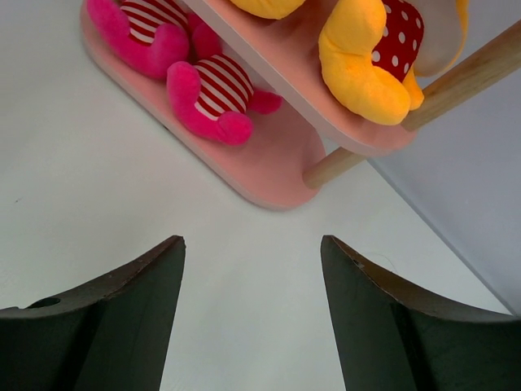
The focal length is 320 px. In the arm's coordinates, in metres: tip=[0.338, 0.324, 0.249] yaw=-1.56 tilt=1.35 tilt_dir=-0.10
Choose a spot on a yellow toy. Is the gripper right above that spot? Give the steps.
Yellow toy: at (377, 44)
Where the gripper would land: (154, 302)
Gap right in the image ≈ 0.087 m
Gap up in the image ≈ 0.156 m
Image right, in the arm's axes = (cos(yaw), sin(yaw)) = (cos(-1.56), sin(-1.56)) = (0.011, -1.000)
Image up, in the arm's axes = (-sin(yaw), cos(yaw)) = (1.000, 0.011)
Move = gap right × image right + gap up × image up = 0.087 × (0.011, -1.000) + 0.156 × (1.000, 0.011) = (0.157, -0.085) m
New position = tip + move = (0.338, 0.324) + (0.157, -0.085) = (0.495, 0.239) m
Distance to move = √(0.157² + (-0.085)²) = 0.179 m
Lined up (within 0.02 m)? 0.179 ≥ 0.02, so no
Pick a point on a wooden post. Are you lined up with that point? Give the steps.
Wooden post: at (498, 59)
Where the gripper would land: (154, 302)
Gap right in the image ≈ 0.176 m
Gap up in the image ≈ 0.152 m
Image right, in the arm's axes = (cos(yaw), sin(yaw)) = (cos(-1.56), sin(-1.56)) = (0.011, -1.000)
Image up, in the arm's axes = (-sin(yaw), cos(yaw)) = (1.000, 0.011)
Move = gap right × image right + gap up × image up = 0.176 × (0.011, -1.000) + 0.152 × (1.000, 0.011) = (0.154, -0.174) m
New position = tip + move = (0.338, 0.324) + (0.154, -0.174) = (0.492, 0.150) m
Distance to move = √(0.154² + (-0.174)²) = 0.232 m
Lined up (within 0.02 m)? 0.232 ≥ 0.02, so no
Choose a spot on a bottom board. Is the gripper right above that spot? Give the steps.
Bottom board: at (263, 169)
Where the gripper would land: (154, 302)
Gap right in the image ≈ 0.110 m
Gap up in the image ≈ 0.173 m
Image right, in the arm's axes = (cos(yaw), sin(yaw)) = (cos(-1.56), sin(-1.56)) = (0.011, -1.000)
Image up, in the arm's axes = (-sin(yaw), cos(yaw)) = (1.000, 0.011)
Move = gap right × image right + gap up × image up = 0.110 × (0.011, -1.000) + 0.173 × (1.000, 0.011) = (0.174, -0.108) m
New position = tip + move = (0.338, 0.324) + (0.174, -0.108) = (0.512, 0.216) m
Distance to move = √(0.174² + (-0.108)²) = 0.205 m
Lined up (within 0.02 m)? 0.205 ≥ 0.02, so no
